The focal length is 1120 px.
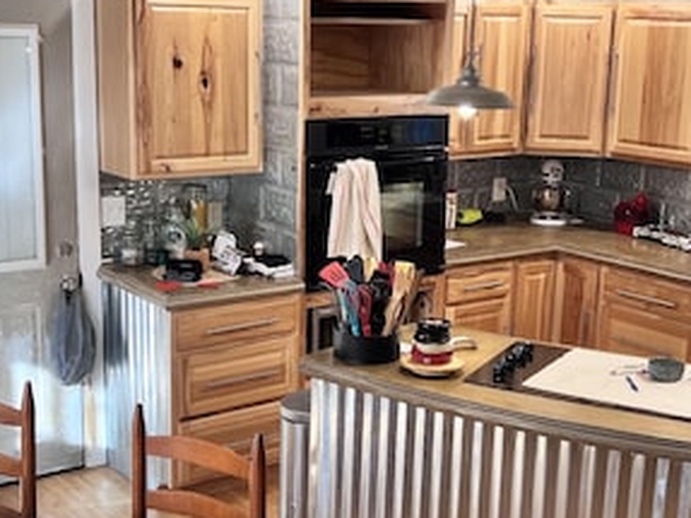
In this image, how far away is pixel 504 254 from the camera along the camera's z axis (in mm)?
5447

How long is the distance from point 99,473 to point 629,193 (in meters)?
3.16

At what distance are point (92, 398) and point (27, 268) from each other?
0.68m

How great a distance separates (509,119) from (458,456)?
9.57 feet

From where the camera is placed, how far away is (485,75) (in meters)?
5.62

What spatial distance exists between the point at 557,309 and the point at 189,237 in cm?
193

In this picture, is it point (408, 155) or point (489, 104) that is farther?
point (408, 155)

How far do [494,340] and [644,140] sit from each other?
2.24m

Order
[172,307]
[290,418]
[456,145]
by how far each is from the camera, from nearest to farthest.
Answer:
1. [290,418]
2. [172,307]
3. [456,145]

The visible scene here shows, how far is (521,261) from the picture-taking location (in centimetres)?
554

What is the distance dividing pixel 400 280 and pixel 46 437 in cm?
217

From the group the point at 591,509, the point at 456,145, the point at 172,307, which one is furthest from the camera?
the point at 456,145

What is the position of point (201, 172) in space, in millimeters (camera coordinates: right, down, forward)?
(-596, -357, 4697)

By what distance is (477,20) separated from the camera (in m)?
5.50

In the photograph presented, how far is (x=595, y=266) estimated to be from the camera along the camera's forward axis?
549cm

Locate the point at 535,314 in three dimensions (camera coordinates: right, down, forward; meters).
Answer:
(0.96, 0.28, 5.64)

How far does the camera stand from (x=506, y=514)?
321cm

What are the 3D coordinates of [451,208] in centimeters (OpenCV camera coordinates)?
(56, -26, 591)

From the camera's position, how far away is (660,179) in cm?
592

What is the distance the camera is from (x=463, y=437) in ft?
10.6

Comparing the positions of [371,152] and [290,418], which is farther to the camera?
[371,152]

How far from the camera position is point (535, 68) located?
227 inches

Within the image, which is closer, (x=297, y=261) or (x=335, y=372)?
(x=335, y=372)
